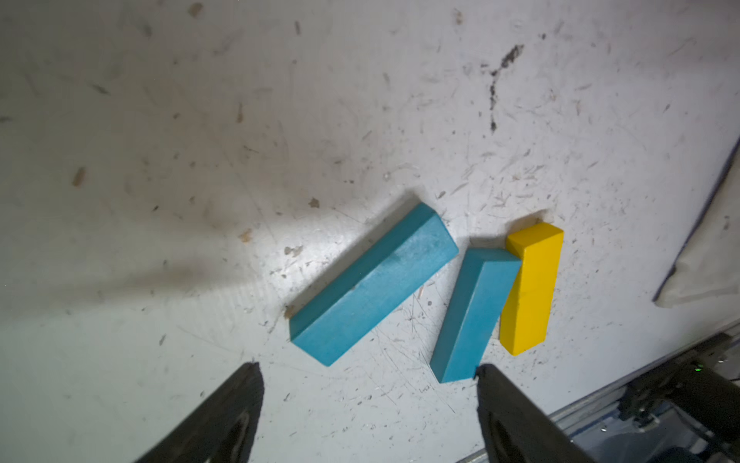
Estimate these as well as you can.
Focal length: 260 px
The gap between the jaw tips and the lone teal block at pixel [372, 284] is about 1.6in.
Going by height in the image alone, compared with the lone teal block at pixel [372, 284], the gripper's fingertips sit lower.
